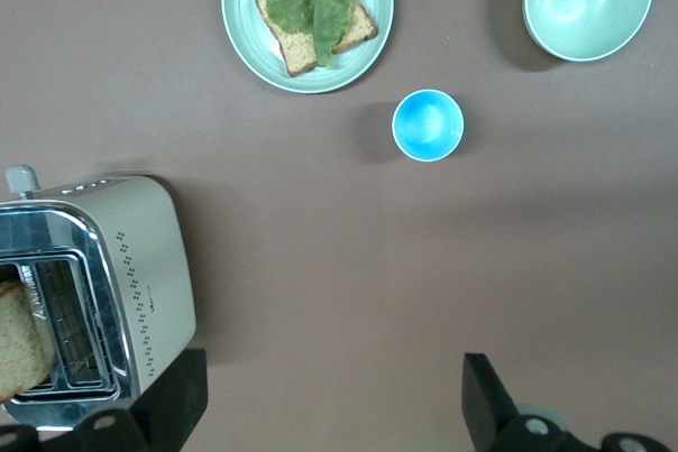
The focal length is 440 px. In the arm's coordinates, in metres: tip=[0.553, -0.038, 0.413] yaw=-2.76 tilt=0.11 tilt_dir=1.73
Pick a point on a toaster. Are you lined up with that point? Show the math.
Toaster: at (93, 247)
Spot straight below the gripper: (363, 196)
Gap right in the image ≈ -0.253 m
Gap up in the image ≈ -0.017 m
Image right, in the arm's axes = (cos(yaw), sin(yaw)) = (cos(-2.76), sin(-2.76)) = (-0.928, -0.372)
Image up, in the arm's axes = (-sin(yaw), cos(yaw)) = (0.372, -0.928)
Move = gap right × image right + gap up × image up = -0.253 × (-0.928, -0.372) + (-0.017) × (0.372, -0.928) = (0.228, 0.110) m
Target = tip + move = (0.553, -0.038) + (0.228, 0.110) = (0.781, 0.072) m
Distance to move = √(0.228² + 0.110²) = 0.253 m
Lined up (within 0.02 m)? 0.253 ≥ 0.02, so no
